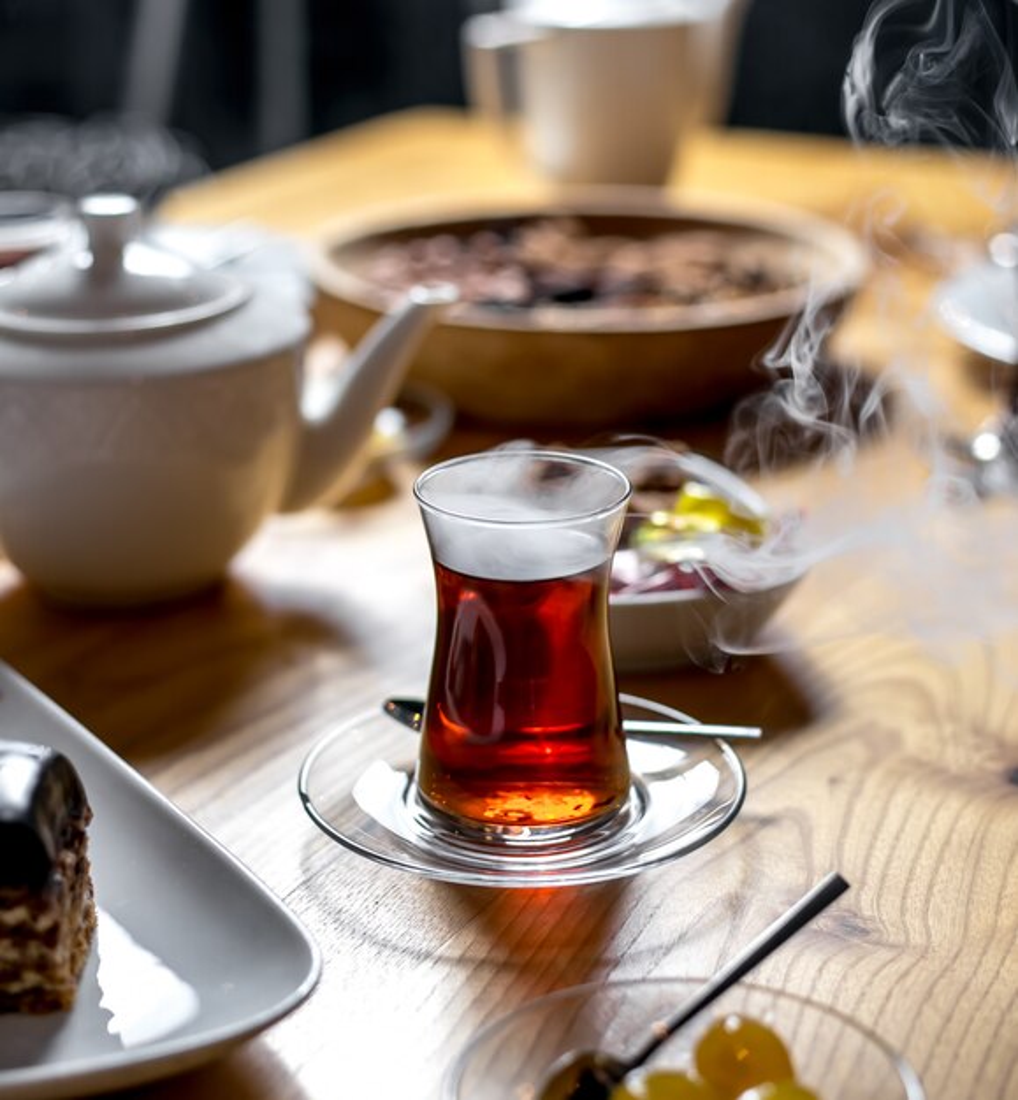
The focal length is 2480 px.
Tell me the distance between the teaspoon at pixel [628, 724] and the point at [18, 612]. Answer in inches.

8.2

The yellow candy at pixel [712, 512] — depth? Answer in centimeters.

73.4

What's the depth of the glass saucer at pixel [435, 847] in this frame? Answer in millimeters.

597

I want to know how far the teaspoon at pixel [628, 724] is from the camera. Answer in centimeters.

65.2

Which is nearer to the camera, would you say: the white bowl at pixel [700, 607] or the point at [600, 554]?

point at [600, 554]

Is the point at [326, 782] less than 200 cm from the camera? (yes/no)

Yes.

